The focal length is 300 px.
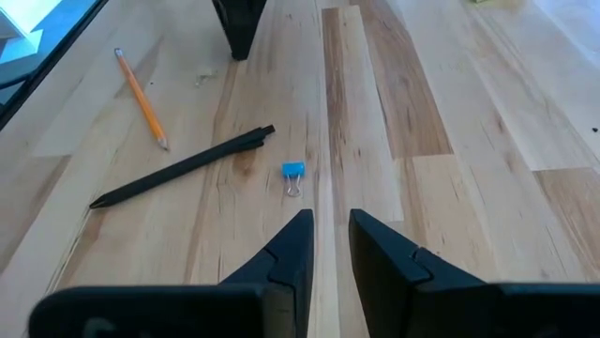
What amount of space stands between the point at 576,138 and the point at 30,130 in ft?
1.499

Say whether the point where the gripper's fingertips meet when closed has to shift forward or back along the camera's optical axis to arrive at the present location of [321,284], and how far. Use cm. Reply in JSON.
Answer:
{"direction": "forward", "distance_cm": 6.5}

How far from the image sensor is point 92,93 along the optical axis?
31.1 centimetres

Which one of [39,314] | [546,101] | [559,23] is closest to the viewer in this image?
[39,314]

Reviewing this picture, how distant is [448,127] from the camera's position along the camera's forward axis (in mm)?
231

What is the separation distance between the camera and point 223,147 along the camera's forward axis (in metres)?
0.236

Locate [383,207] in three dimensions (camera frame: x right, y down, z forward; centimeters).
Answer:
(5.0, 2.4, 19.8)

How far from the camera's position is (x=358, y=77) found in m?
0.278

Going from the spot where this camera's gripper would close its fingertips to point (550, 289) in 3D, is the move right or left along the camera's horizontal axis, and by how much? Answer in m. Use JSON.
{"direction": "right", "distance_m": 0.018}

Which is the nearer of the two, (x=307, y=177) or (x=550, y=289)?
(x=550, y=289)

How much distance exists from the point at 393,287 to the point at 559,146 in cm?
21.5

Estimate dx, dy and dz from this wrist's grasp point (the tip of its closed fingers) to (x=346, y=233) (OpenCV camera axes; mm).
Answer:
(15, 21, 82)

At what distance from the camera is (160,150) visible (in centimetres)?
25.2

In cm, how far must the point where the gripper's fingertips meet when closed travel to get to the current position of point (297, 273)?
4.8

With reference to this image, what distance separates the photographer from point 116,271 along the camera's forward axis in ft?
0.635

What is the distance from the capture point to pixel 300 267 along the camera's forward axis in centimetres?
6.6

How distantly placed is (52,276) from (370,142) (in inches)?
9.23

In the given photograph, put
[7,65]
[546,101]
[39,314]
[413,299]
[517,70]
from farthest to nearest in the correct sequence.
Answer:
[7,65]
[517,70]
[546,101]
[413,299]
[39,314]

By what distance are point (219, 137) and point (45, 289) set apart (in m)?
0.152

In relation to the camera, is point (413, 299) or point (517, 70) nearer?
point (413, 299)

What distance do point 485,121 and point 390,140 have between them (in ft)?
0.241

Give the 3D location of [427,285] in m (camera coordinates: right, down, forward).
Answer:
(0.023, 0.022, 0.058)

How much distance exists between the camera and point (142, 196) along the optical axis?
8.89 inches

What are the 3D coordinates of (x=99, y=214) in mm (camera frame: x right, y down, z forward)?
(-150, 32, 221)

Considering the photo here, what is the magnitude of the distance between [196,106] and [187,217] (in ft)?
0.379

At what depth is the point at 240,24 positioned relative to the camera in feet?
0.945

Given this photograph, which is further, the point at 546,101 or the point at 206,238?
the point at 546,101
